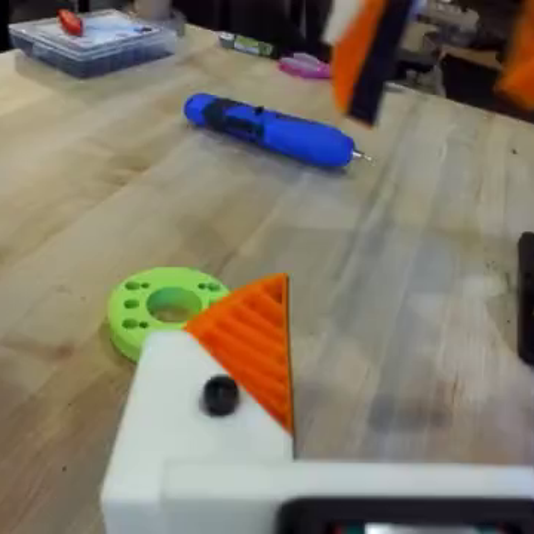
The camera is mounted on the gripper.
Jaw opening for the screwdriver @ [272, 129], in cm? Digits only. 4.6
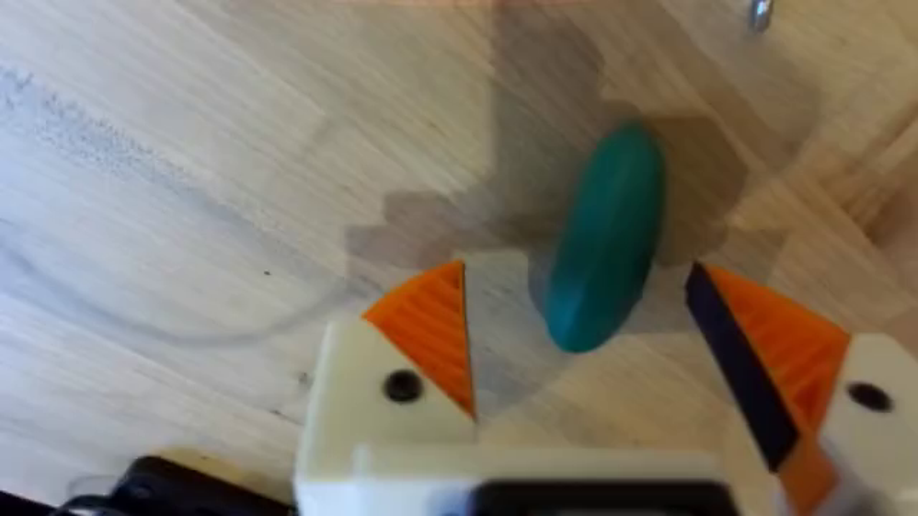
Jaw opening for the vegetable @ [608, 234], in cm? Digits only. 3.1
